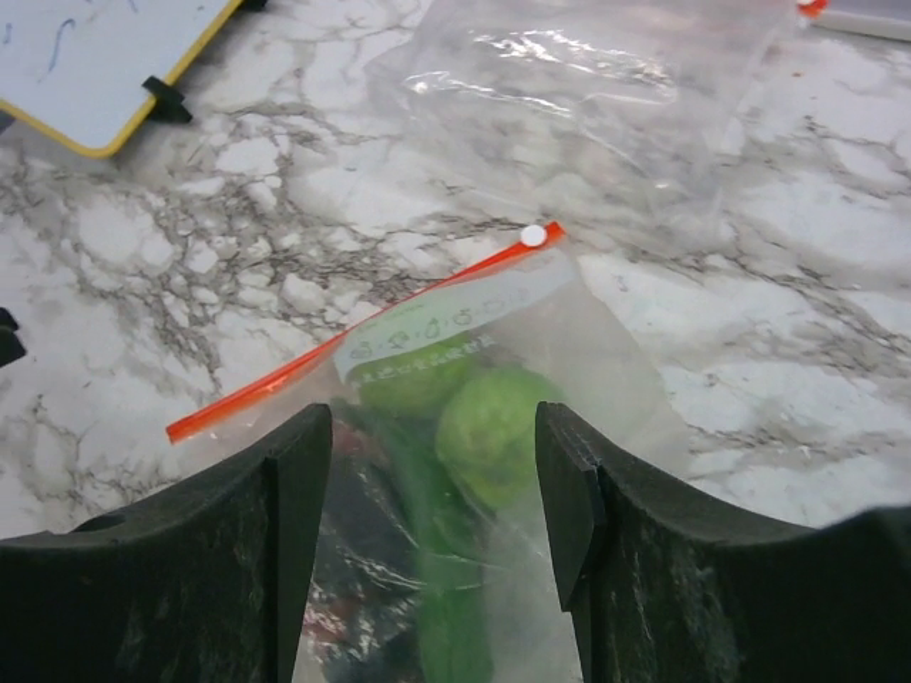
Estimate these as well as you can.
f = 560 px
Query: from the fingertips, is the round lime-green fruit at pixel <486, 434> under 2 inches away
Options: Yes | No
Result: No
Query: From the tips of the fingers, how far is it to the bag at pixel <432, 589>?
Options: 4.6 inches | 1.6 inches | 2.7 inches
Result: 4.6 inches
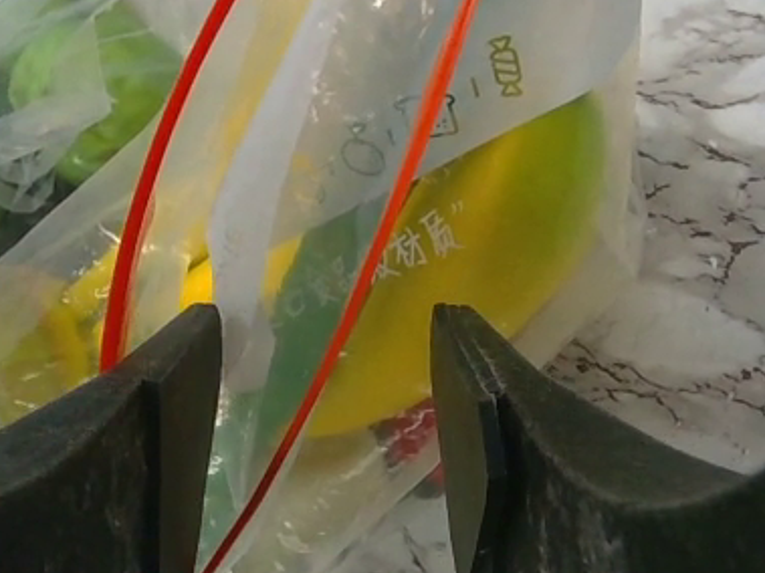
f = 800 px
Query: from the fingertips, is the bag at pixel <394, 136> under 3 inches away
Options: Yes | No
Result: Yes
